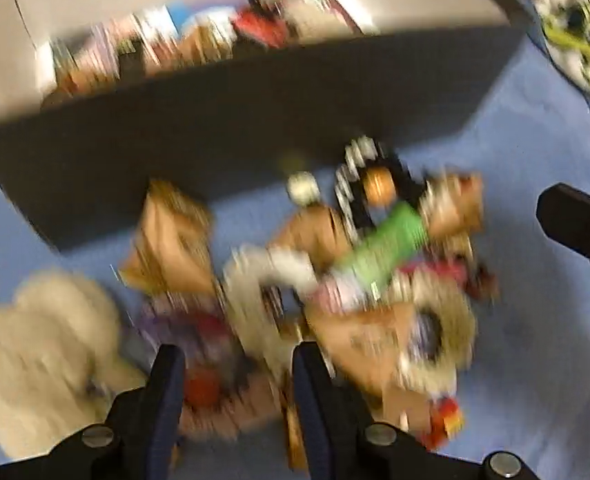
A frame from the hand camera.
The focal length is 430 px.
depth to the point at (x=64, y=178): 6.4 inches
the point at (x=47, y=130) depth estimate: 5.2 inches
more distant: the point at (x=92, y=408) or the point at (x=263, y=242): the point at (x=263, y=242)
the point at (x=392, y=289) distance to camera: 8.4 inches
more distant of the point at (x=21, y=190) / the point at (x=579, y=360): the point at (x=579, y=360)
